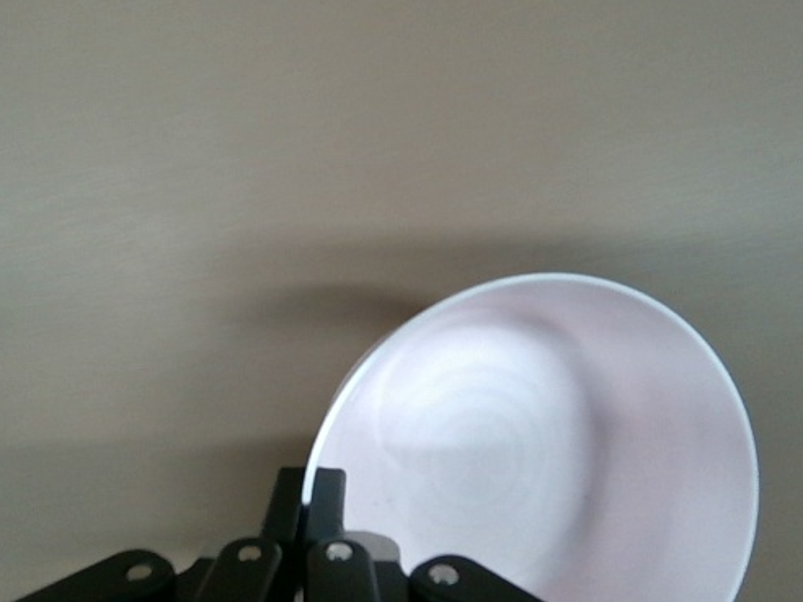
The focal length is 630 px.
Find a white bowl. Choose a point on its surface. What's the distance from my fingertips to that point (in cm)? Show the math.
Where the fingertips would meet: pixel (309, 531), depth ≈ 16.4 cm
White bowl: pixel (545, 431), depth ≈ 19.6 cm
Ahead = object depth - fingertip depth = 19.6 - 16.4 = 3.2 cm
Right of the fingertips ≈ 7.1 cm
Down from the fingertips ≈ -1.9 cm
Total distance = sqrt(ahead^2 + right^2 + down^2) = sqrt(3.2^2 + 7.1^2 + (-1.9)^2) = 8.0 cm
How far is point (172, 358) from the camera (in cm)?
20.7
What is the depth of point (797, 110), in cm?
21.6
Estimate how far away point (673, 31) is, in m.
0.21
